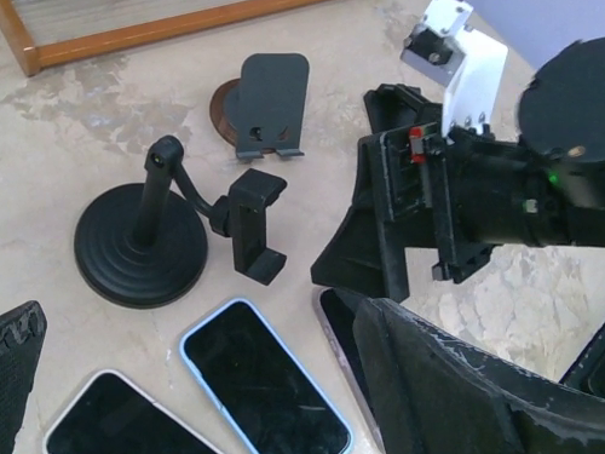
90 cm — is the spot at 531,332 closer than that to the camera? yep
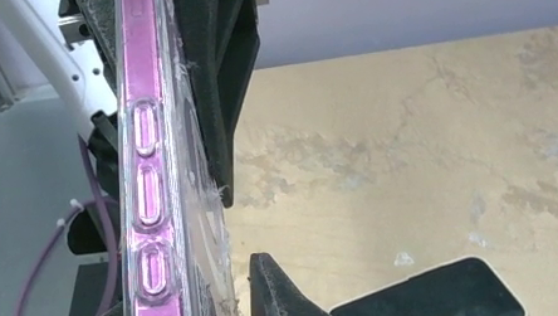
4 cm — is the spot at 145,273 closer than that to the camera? nope
